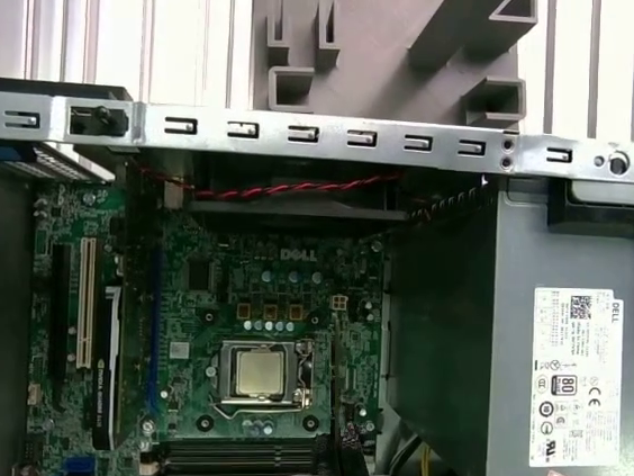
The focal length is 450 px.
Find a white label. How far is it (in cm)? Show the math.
Position in the image: (576, 321)
Opposite edges: (574, 465), (578, 289)
Apparent span = sqrt((578 - 574)^2 + (465 - 289)^2) = 176 px
True span ≈ 7.7 cm
Distance = focal length * true span / apparent span = 450 * 7.7 / 176 = 19.7 cm
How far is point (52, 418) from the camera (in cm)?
30.0
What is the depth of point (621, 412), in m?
0.195
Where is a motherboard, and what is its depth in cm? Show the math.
Position in the image: (196, 351)
Opposite edges: (30, 358), (377, 381)
Apparent span = sqrt((377 - 30)^2 + (381 - 358)^2) = 348 px
True span ≈ 24.3 cm
Distance = focal length * true span / apparent span = 450 * 24.3 / 348 = 31.4 cm
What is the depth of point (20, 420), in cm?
29.4
